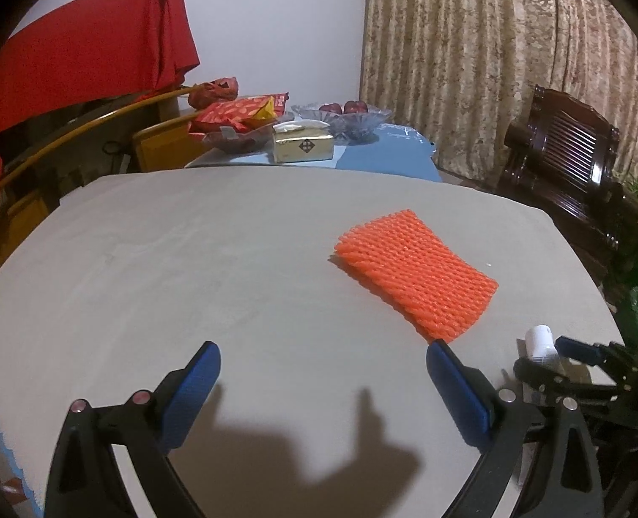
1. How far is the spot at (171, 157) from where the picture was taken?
93.2 centimeters from the camera.
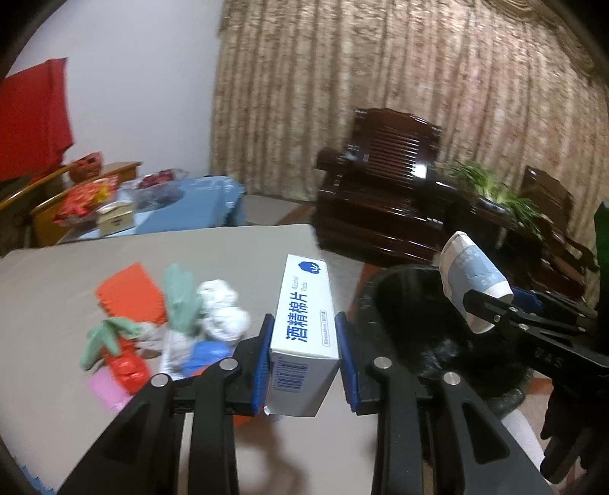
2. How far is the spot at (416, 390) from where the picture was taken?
6.2 centimeters from the camera.
